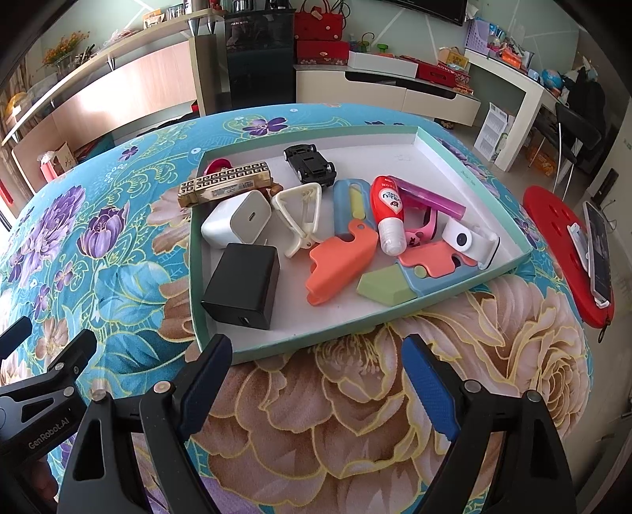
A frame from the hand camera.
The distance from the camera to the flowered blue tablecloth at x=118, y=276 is 177 mm.
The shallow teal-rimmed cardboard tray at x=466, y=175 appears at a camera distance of 232 mm.
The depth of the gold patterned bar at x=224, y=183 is 179 mm.
